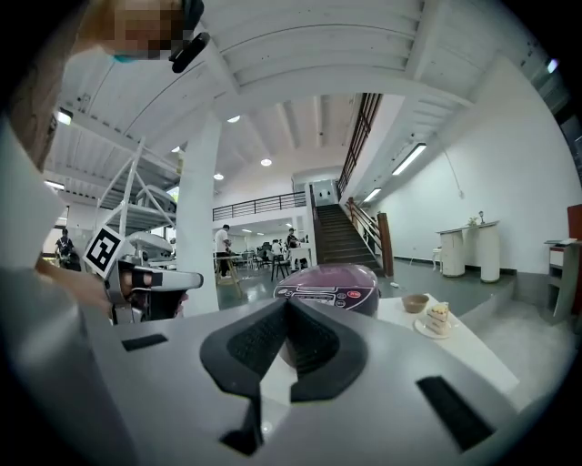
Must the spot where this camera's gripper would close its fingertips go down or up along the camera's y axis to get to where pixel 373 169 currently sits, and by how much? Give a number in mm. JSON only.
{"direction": "up", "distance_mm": 1481}

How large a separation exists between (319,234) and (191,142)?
2.489 metres

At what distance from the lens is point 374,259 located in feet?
9.379

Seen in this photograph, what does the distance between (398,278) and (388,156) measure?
2618mm

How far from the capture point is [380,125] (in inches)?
66.25

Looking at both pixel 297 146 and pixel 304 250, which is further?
pixel 297 146

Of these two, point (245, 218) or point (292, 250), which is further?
point (245, 218)

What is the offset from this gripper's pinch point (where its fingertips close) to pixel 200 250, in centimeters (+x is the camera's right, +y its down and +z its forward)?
(-76.9, 11.8, 94.0)

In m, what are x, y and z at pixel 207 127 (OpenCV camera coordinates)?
(-0.882, -1.091, 1.119)

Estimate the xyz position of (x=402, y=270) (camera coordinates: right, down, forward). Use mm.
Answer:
(2469, 887, 2493)

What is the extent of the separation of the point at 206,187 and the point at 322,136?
7067mm

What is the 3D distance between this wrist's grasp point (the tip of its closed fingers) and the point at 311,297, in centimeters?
16.8

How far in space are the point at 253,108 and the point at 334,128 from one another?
20.282 ft

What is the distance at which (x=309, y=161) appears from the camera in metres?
7.039

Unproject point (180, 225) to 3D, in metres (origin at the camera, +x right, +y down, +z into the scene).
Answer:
(-0.931, -0.047, 0.973)

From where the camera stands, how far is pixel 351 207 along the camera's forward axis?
4.475m

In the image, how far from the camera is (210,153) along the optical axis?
3.942 ft

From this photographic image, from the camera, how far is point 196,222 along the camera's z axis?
3.428 ft

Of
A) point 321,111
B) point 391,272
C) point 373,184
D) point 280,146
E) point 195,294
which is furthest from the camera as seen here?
point 280,146

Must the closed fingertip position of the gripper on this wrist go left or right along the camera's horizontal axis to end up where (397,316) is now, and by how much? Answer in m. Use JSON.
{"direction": "right", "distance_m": 0.428}

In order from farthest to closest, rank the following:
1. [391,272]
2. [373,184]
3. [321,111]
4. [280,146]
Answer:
[280,146] → [321,111] → [373,184] → [391,272]

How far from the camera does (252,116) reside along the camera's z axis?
4.558 meters

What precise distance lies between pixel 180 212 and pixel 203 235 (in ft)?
0.929

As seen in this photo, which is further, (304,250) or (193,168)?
(304,250)

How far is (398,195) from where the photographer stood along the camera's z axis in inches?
131.35

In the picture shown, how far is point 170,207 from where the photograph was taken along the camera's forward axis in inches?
40.50

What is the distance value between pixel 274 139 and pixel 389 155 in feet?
18.266
